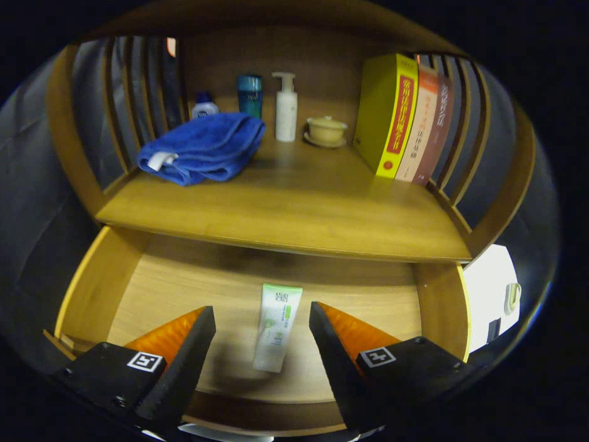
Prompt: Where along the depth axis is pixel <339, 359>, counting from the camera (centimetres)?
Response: 7.7 centimetres

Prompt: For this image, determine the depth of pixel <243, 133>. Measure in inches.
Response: 11.3 inches

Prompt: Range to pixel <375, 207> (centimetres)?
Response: 27.7 centimetres

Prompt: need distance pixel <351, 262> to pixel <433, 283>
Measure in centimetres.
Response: 15.1 centimetres

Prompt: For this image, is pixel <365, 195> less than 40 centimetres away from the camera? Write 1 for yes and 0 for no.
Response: 1

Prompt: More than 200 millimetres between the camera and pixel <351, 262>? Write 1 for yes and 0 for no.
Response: 1

